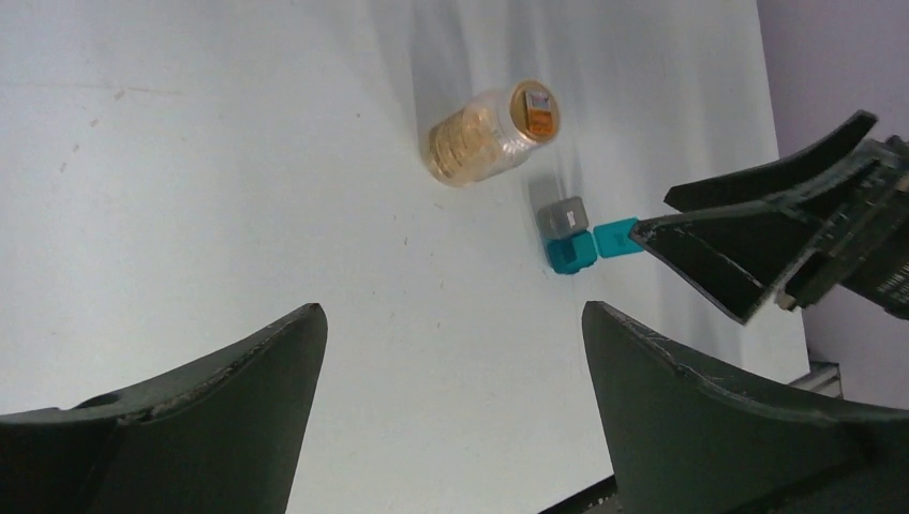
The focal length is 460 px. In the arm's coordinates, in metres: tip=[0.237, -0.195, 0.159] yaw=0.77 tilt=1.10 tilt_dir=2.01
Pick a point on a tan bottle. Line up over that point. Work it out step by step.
Tan bottle: pixel (483, 139)
Going straight down, the gripper lands at: (319, 318)
Error right in the picture ≈ 0.075 m
Error up in the picture ≈ 0.104 m
Picture right, in the arm's axes = (cos(yaw), sin(yaw)) = (cos(0.77), sin(0.77)) = (0.718, 0.696)
Picture up, in the arm's axes = (-sin(yaw), cos(yaw)) = (-0.696, 0.718)
Move = error right × picture right + error up × picture up = 0.075 × (0.718, 0.696) + 0.104 × (-0.696, 0.718) = (-0.019, 0.127) m
Target = tip + move = (0.237, -0.195) + (-0.019, 0.127) = (0.218, -0.068) m
Length of the move = √((-0.019)² + 0.127²) = 0.128 m
Lined up before moving (within 0.02 m)? 0.128 ≥ 0.02, so no
